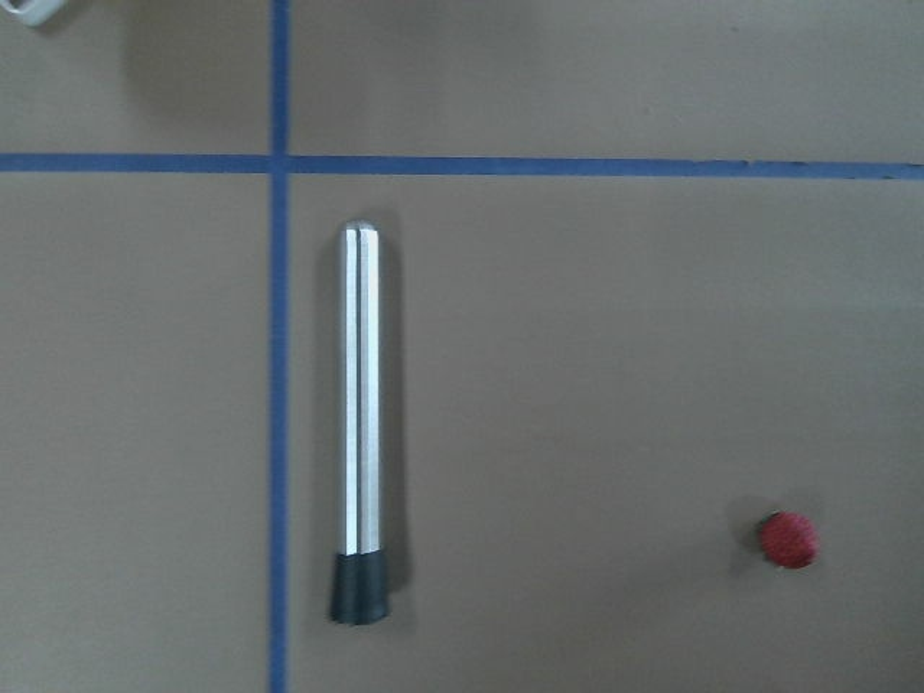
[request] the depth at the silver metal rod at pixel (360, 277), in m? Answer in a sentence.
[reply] The estimated depth of the silver metal rod at pixel (360, 277) from the camera is 0.354 metres.
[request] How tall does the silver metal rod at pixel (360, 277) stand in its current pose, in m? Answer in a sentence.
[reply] The silver metal rod at pixel (360, 277) rises 0.020 metres from the tabletop.
